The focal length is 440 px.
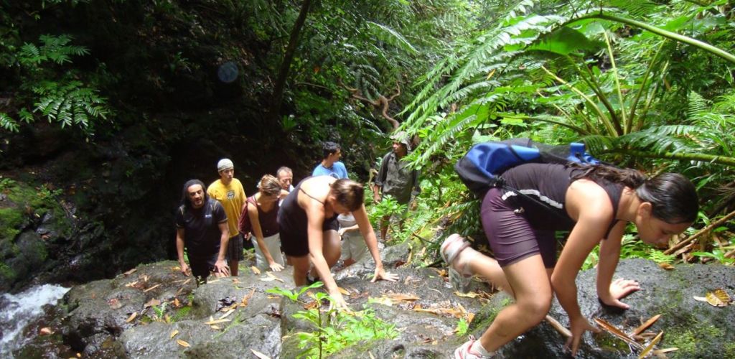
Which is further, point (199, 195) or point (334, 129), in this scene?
point (334, 129)

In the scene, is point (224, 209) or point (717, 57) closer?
point (717, 57)

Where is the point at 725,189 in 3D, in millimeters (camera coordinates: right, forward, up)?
(2993, 3686, -87)

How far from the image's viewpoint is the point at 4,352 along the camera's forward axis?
538cm

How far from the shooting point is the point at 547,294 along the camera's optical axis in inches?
79.7

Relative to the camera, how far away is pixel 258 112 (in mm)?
10383

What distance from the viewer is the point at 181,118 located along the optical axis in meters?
9.12

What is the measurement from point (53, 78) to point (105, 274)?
3.32 m

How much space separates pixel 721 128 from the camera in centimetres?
367

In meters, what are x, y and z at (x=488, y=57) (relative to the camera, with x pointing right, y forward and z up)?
(1.05, 3.81, 1.05)

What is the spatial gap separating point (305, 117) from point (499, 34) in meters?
7.69

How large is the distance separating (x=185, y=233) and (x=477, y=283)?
11.9 ft

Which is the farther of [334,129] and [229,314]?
[334,129]

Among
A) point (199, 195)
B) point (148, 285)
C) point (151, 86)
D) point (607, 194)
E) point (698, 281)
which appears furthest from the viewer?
point (151, 86)

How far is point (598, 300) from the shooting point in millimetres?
2590

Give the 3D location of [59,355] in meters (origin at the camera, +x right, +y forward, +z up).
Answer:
(-3.72, 5.32, -2.12)

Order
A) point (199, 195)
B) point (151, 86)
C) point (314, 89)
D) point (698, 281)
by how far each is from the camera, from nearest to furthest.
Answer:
point (698, 281) < point (199, 195) < point (151, 86) < point (314, 89)

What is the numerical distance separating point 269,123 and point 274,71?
5.55ft

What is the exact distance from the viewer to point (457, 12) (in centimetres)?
1280

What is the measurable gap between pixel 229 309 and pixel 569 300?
132 inches

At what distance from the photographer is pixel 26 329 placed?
5.71 metres

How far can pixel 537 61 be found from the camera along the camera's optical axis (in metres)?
3.95

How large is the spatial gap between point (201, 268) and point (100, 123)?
375 cm
